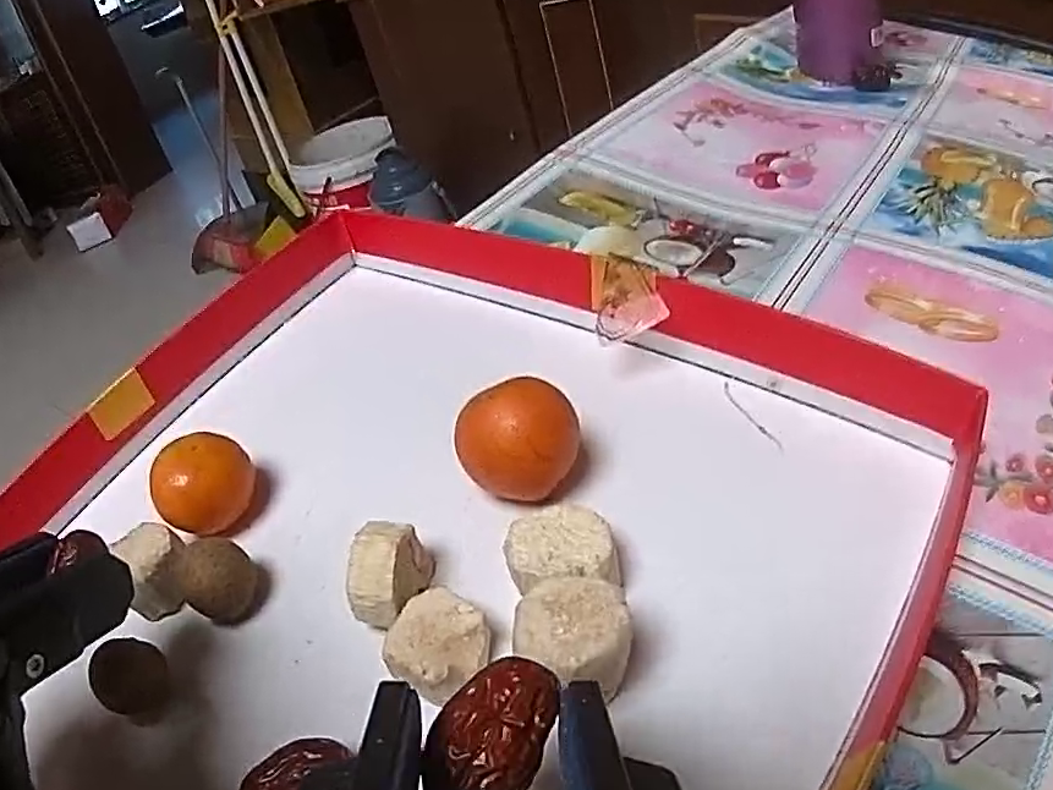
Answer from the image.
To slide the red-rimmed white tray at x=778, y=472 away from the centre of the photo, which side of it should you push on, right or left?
left
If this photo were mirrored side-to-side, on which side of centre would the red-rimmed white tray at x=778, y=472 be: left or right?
left
